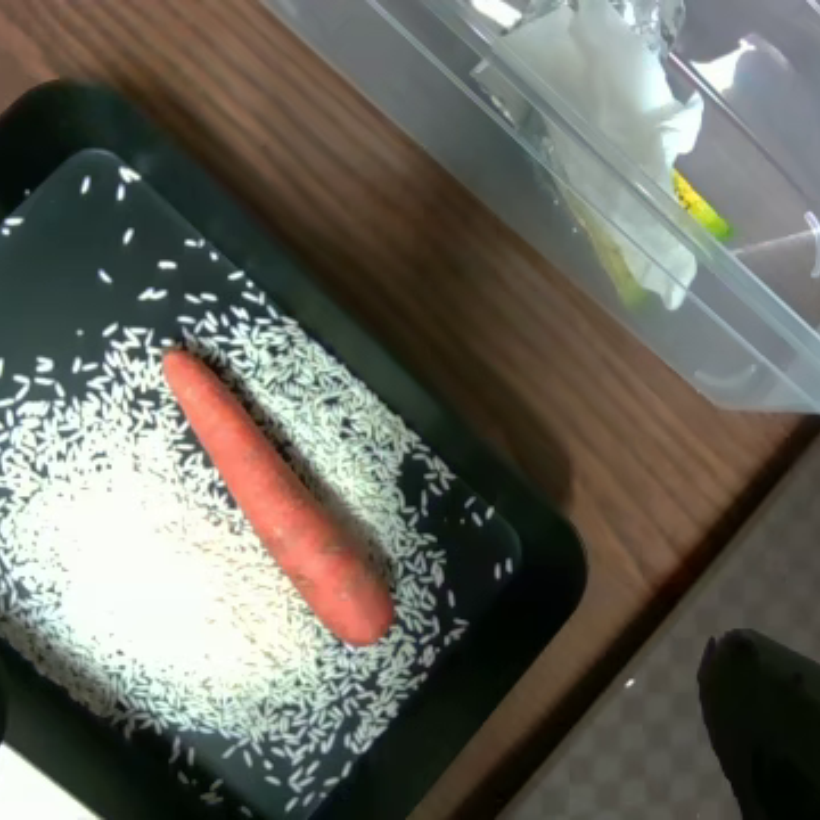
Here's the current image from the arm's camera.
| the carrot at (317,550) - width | 24 mm. |
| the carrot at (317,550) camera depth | 276 mm. |
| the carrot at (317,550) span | 135 mm. |
